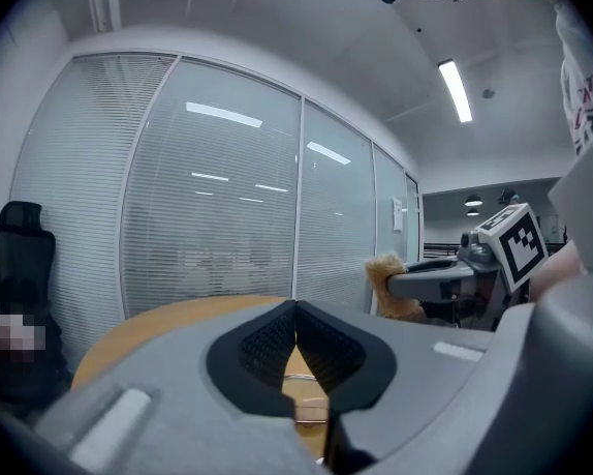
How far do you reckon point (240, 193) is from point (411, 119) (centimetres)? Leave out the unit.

380.1

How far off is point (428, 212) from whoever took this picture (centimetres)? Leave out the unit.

303.8

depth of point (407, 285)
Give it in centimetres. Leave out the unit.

15.5

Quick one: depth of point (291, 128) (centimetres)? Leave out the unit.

108.2

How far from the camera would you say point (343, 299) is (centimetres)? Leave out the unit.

143.8

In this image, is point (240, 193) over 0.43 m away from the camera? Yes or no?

Yes.

